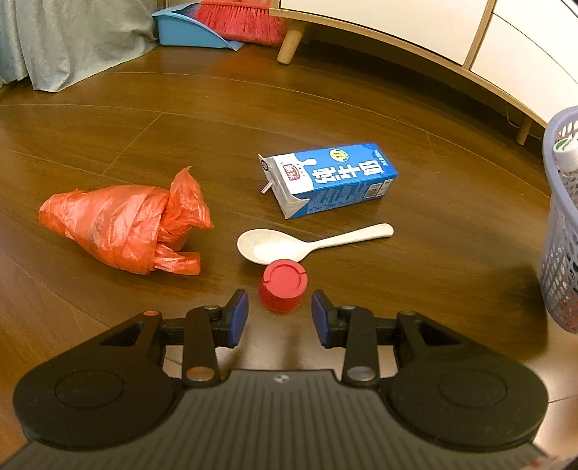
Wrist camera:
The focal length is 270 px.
At which pixel can you see the blue dustpan, and how far away, in cm?
Answer: x=188, y=30, 48 cm
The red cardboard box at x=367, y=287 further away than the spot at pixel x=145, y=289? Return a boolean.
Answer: Not in view.
What depth does the camera see the wooden floor at x=177, y=116 at? In cm, please. Roughly is fine.
Answer: 33 cm.
Check whether the camera can see a red brush. Return a boolean.
Answer: True
How long would a straight line from the spot at pixel x=379, y=278 to the spot at pixel x=212, y=285 be? In cm, please. Roughly is fine.
Answer: 14 cm.
